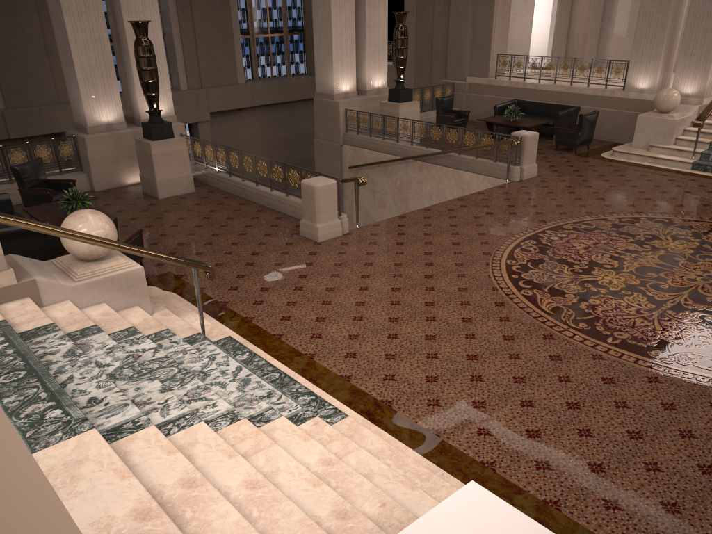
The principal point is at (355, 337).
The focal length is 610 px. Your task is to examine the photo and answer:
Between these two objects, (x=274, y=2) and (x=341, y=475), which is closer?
(x=341, y=475)

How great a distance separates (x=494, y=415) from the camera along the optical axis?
5.04 metres

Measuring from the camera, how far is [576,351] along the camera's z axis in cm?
592

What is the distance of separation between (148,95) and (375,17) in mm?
6647

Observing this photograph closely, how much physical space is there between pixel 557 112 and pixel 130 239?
11600mm

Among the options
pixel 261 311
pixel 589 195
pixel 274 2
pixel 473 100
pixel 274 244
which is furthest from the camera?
pixel 274 2

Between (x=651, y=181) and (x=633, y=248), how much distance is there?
374cm

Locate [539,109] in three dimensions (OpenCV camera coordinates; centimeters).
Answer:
(462, -572, 1538)

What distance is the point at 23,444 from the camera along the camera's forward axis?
3262 mm

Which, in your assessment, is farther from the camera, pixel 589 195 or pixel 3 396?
pixel 589 195

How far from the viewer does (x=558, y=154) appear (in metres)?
13.4

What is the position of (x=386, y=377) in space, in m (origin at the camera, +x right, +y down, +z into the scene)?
(0.28, 0.36, 5.58)

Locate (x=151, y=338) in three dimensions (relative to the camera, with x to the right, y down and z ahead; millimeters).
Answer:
(-1786, 8, 5362)

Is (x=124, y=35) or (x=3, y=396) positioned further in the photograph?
(x=124, y=35)

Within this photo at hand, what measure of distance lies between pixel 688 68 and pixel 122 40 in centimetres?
1135

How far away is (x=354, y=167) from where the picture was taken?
1432cm

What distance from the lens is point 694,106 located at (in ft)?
42.0

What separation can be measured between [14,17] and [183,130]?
7276 mm

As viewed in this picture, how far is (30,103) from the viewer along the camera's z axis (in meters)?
16.2

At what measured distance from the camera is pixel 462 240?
8.68 m

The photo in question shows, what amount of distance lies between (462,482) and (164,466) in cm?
210

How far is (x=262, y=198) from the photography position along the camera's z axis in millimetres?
10317

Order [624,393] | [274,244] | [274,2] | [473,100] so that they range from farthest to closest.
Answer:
[274,2] → [473,100] → [274,244] → [624,393]
